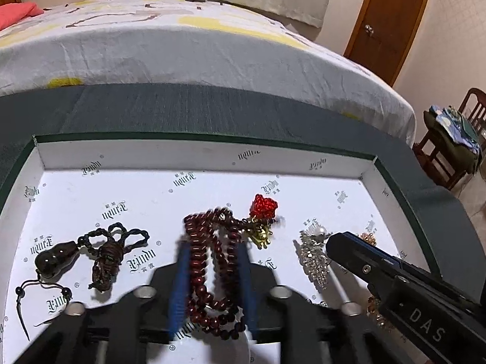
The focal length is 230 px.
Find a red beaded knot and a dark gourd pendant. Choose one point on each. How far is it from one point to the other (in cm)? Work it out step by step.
Red beaded knot: at (264, 205), depth: about 16.2 cm
Dark gourd pendant: at (56, 259), depth: about 10.6 cm
Difference in the image plane: about 13.0 cm
Depth difference = 16.2 - 10.6 = 5.6 cm
Straight-line distance = sqrt(difference in the image plane^2 + depth difference^2) = sqrt(13.0^2 + 5.6^2) = 14.2 cm
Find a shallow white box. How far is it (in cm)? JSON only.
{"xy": [70, 189], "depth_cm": 15.2}
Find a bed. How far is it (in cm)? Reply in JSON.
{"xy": [146, 47], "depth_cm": 31.1}
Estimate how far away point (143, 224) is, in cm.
14.7
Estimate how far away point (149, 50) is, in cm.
31.4
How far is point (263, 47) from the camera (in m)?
0.331
